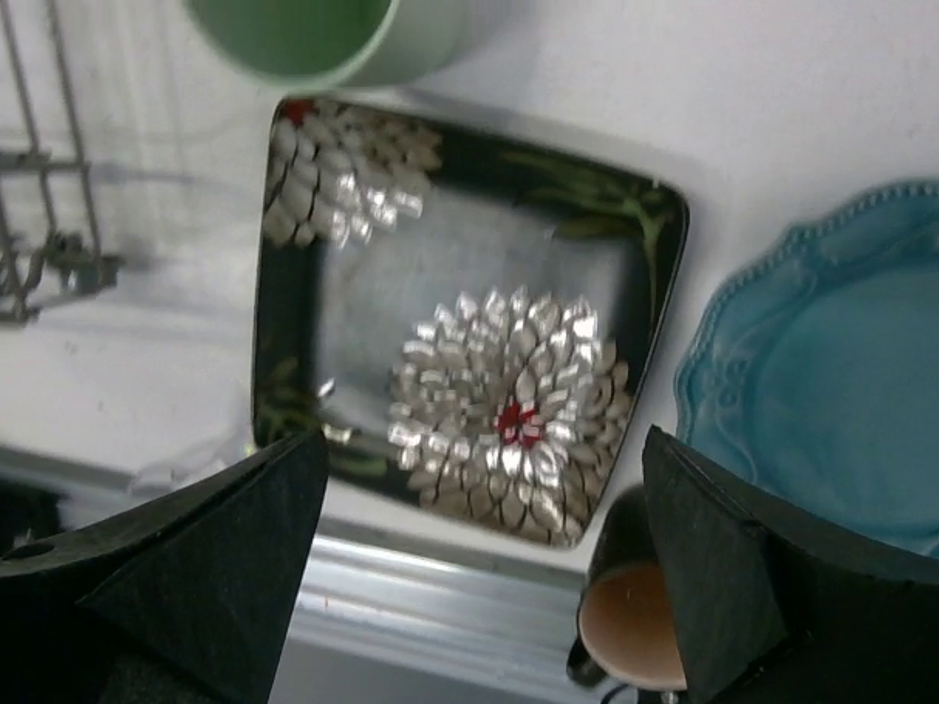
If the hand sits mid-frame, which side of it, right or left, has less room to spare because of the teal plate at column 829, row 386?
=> Right
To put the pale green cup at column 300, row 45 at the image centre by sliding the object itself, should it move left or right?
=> Right
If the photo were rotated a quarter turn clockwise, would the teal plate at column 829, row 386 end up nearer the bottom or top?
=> Bottom
